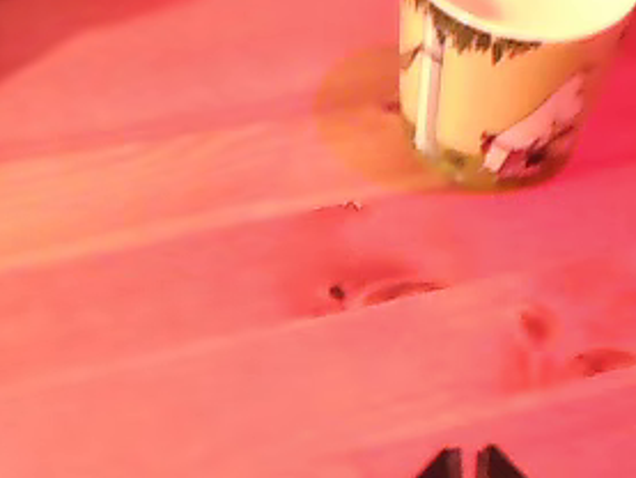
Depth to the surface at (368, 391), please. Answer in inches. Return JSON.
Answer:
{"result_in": 13.1}
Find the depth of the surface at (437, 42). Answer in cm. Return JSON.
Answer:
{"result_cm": 34.1}
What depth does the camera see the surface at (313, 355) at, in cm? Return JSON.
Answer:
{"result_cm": 34.0}
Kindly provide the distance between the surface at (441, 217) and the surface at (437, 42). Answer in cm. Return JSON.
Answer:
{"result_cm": 6.9}
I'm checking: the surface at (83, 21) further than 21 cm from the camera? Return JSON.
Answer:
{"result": true}
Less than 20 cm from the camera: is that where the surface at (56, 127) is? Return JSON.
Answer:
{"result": false}
